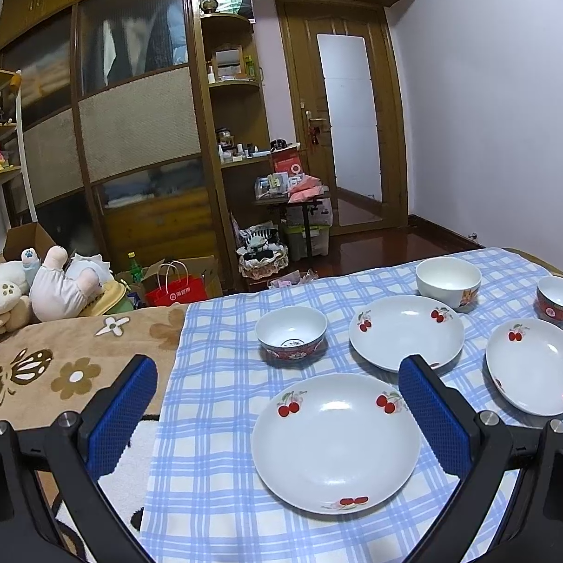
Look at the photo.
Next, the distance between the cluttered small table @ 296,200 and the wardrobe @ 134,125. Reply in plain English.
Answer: My estimate is 92.9 centimetres.
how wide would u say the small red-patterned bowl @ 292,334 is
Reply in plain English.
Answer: That'd be about 11.2 centimetres.
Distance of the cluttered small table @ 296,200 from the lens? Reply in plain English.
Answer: The cluttered small table @ 296,200 sits about 130.1 centimetres away.
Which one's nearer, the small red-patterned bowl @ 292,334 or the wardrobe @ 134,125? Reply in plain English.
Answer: The small red-patterned bowl is nearer.
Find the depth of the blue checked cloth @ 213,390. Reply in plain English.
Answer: Close to 38.2 centimetres.
